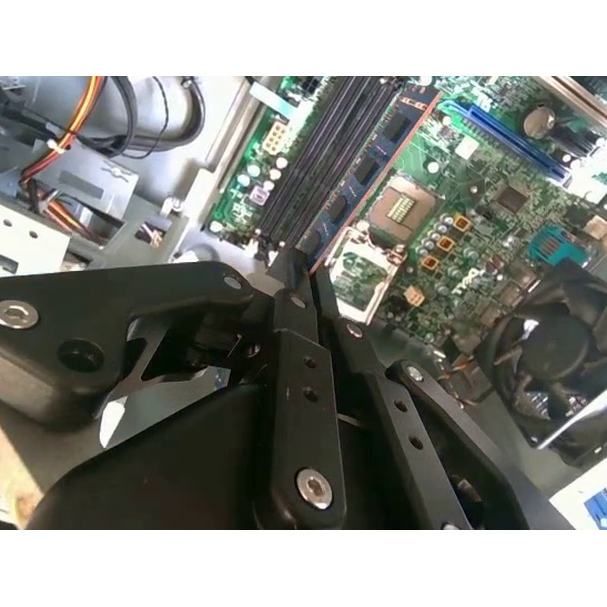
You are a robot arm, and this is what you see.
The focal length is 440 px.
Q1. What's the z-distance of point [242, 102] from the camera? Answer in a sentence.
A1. In camera coordinates, point [242, 102] has a depth of 292 mm.

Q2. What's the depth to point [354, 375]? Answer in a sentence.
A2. The z-distance from the camera to point [354, 375] is 102 mm.

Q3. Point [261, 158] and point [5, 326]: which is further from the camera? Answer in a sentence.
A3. Of the pair point [261, 158] and point [5, 326], the one farther out is point [261, 158].

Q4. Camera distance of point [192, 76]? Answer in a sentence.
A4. From the viewpoint of this photo, point [192, 76] is 276 mm away.

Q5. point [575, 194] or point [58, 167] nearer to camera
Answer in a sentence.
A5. Checking point [575, 194] against point [58, 167], the one with less depth is point [58, 167].

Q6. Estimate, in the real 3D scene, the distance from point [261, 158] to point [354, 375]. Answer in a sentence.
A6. distance from point [261, 158] to point [354, 375] is roughly 230 mm

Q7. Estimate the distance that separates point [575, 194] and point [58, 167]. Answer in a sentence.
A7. Between point [575, 194] and point [58, 167], the distance is 353 mm.

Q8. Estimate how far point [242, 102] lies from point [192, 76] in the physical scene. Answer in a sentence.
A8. Point [242, 102] lies at a distance from point [192, 76] of about 36 mm.

